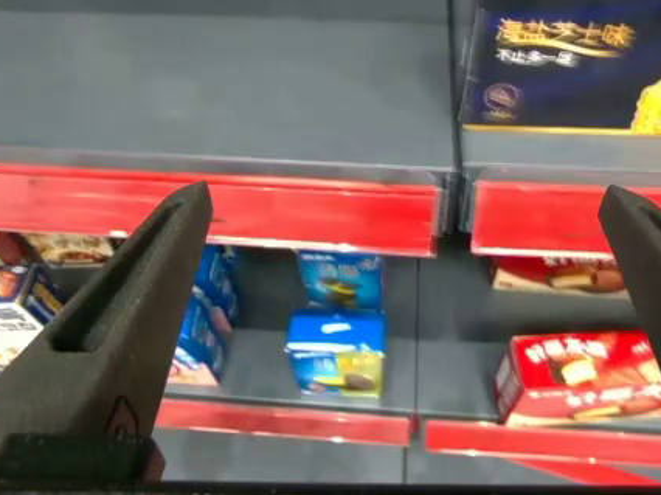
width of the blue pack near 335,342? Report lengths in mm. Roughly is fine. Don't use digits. eighty-nine millimetres
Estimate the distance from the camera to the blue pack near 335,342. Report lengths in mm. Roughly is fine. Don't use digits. four hundred sixty millimetres
